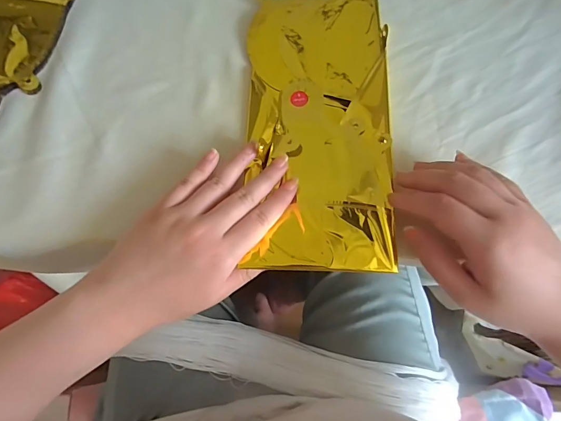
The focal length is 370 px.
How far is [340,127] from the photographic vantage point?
30.5cm

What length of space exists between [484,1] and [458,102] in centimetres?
11.8

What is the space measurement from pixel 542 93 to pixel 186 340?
474 mm

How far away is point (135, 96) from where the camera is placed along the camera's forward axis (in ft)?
1.072

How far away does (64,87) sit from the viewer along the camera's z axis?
32.9cm

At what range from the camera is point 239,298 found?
0.954 m

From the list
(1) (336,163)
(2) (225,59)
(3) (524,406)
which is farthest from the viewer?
(3) (524,406)

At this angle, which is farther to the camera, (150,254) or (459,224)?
(150,254)

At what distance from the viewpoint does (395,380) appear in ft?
1.434

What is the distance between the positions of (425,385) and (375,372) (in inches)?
2.27

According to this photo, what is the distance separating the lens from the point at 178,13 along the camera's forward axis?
347mm

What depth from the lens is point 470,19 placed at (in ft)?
1.106

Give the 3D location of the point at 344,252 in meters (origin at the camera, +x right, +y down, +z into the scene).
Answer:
(0.050, 0.032, 0.280)

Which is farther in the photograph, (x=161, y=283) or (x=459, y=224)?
(x=161, y=283)

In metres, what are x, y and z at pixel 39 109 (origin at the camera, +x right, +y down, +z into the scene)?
(-0.211, -0.089, 0.329)

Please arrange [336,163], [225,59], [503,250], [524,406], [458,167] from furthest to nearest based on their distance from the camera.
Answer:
[524,406]
[225,59]
[336,163]
[458,167]
[503,250]

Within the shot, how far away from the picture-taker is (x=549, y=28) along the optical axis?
0.332m

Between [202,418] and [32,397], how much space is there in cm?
20.0

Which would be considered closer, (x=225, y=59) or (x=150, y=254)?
(x=150, y=254)

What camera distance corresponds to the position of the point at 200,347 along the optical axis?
0.474m

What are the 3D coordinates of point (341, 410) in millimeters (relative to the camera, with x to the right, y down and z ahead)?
(69, 221, 411)

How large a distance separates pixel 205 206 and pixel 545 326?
246mm

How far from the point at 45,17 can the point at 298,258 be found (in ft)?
1.063
